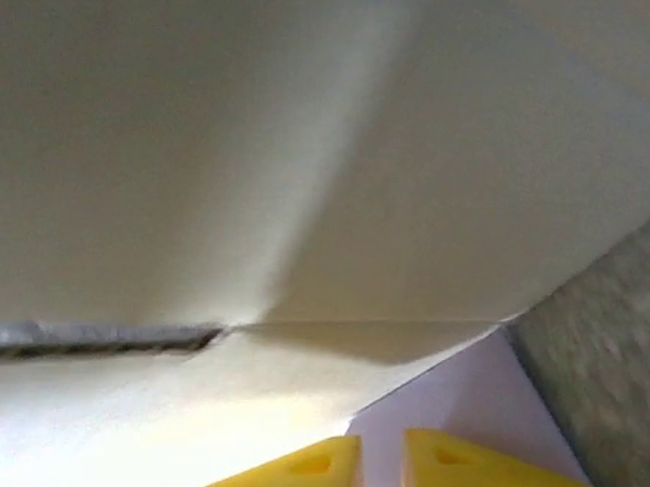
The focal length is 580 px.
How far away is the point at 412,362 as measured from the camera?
9.8cm

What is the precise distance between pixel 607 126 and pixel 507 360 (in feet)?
0.145

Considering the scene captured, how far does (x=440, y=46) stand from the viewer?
0.047 m

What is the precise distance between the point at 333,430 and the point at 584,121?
8.5 cm

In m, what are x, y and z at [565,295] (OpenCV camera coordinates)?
(0.037, 0.008, 0.086)

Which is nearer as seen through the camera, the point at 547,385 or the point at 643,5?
the point at 643,5

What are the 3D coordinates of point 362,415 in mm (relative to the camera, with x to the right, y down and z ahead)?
(8, 34, 113)

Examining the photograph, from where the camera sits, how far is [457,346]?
0.314 feet

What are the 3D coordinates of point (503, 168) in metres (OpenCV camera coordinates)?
(0.019, -0.008, 0.061)

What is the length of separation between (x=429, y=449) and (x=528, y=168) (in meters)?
0.044

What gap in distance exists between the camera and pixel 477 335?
0.094 meters

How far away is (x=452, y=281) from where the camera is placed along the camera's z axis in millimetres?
76

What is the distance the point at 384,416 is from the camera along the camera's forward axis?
0.356ft

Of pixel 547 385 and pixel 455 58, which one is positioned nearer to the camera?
pixel 455 58

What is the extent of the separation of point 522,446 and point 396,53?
0.067 m

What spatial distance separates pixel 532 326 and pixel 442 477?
0.030m

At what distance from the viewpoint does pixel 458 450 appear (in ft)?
0.267

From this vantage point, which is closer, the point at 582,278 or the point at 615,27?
the point at 615,27

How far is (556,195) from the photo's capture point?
67 mm

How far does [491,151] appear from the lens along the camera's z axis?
58mm

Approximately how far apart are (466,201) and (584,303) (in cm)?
3.4
